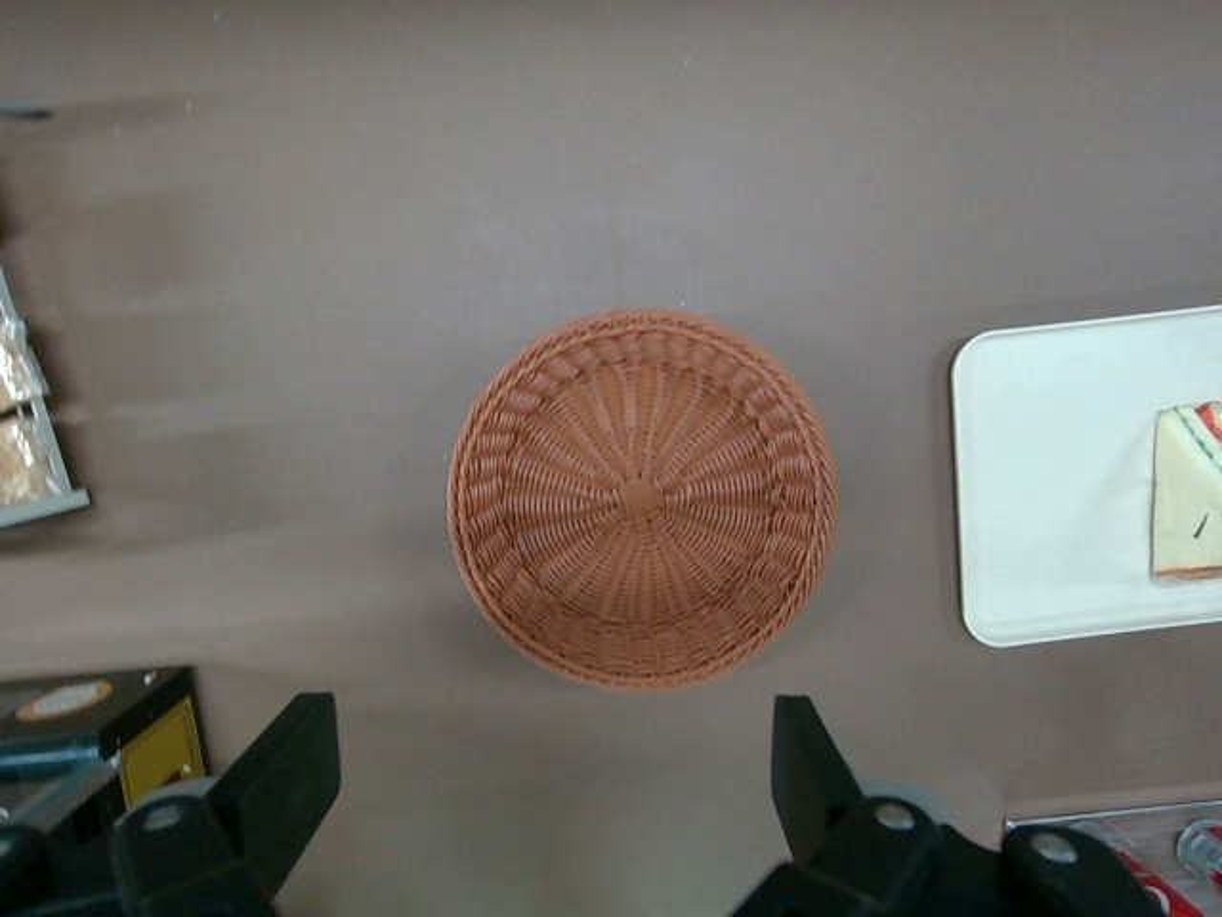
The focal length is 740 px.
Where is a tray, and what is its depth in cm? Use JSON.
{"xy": [1051, 480], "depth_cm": 61.4}
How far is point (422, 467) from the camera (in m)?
0.61
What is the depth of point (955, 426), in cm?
60.7
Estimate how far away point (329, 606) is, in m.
0.63
